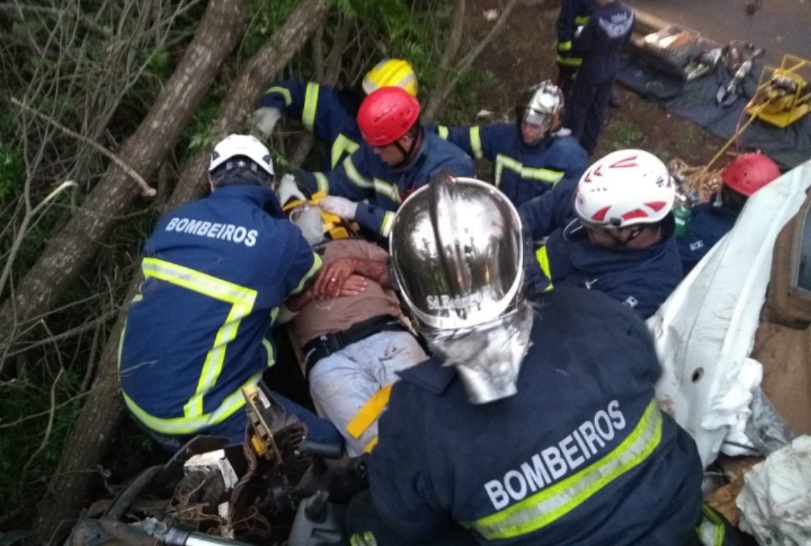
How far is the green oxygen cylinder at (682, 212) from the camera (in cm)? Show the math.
Edge pixels: (685, 195), (676, 237)
True size ≈ 25.4 cm
Apparent size = sqrt((685 - 676)^2 + (237 - 195)^2) = 43 px
Focal length ≈ 690 px
Depth = focal length * true size / apparent size = 690 * 25.4 / 43 = 407.6 cm
